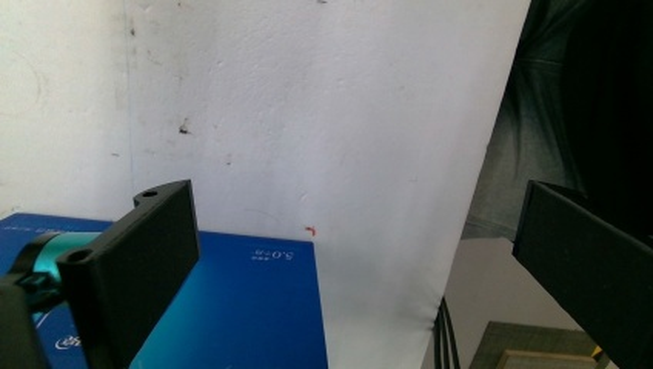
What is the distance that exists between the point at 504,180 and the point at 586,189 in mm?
87

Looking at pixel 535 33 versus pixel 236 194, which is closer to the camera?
pixel 236 194

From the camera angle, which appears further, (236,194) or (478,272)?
(478,272)

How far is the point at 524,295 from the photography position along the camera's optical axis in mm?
1175

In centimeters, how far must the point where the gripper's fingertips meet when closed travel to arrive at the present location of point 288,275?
15.4

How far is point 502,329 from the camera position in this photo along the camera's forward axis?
1.220 metres

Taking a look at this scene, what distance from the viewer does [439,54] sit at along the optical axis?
0.265 m

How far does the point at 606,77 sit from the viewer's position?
1.099ft

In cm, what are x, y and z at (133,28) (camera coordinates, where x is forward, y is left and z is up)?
(23.6, 13.7, 11.1)

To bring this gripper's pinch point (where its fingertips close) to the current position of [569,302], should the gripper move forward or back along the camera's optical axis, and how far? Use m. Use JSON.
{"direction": "back", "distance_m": 0.033}

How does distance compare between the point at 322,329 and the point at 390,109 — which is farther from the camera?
the point at 390,109

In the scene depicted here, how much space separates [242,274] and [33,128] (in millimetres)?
193

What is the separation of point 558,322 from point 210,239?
4.735 feet

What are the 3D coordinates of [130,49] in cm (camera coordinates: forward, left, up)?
(24.0, 14.2, 9.8)

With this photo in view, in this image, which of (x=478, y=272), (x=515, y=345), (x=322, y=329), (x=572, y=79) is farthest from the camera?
(x=515, y=345)

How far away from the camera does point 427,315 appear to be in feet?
1.145

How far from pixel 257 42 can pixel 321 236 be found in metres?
0.170

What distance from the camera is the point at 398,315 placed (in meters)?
0.345

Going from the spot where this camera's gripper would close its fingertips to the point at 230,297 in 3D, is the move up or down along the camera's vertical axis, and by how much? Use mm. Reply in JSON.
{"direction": "down", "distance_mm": 66}

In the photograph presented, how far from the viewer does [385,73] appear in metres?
0.265

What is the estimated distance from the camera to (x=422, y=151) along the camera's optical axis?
0.289 meters

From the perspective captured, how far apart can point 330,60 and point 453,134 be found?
0.402 ft

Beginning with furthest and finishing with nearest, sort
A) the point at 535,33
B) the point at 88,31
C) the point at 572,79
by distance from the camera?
the point at 535,33
the point at 572,79
the point at 88,31

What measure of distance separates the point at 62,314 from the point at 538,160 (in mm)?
460

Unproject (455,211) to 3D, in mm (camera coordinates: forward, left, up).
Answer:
(312, -120, -25)

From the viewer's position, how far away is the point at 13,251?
0.220 meters

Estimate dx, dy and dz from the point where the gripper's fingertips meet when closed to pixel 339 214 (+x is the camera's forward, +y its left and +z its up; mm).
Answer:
(187, -2, -19)
